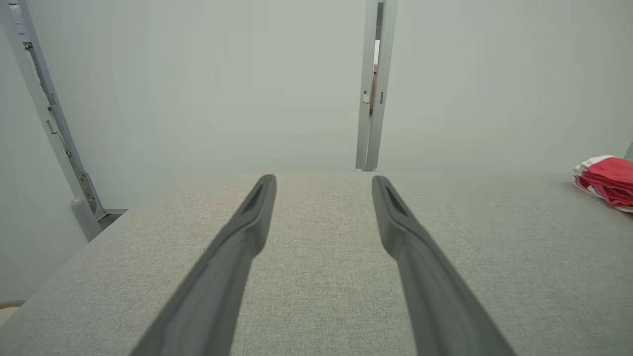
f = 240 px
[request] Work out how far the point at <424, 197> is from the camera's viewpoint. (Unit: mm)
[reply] about 420 mm
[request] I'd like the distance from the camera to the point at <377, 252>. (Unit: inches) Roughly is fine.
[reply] about 12 in
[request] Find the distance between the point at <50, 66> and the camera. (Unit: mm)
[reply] about 718 mm
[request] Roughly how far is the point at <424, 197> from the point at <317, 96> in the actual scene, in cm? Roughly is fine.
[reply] about 48 cm
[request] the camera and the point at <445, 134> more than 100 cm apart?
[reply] nope
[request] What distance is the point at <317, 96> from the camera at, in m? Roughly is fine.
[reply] about 0.76 m
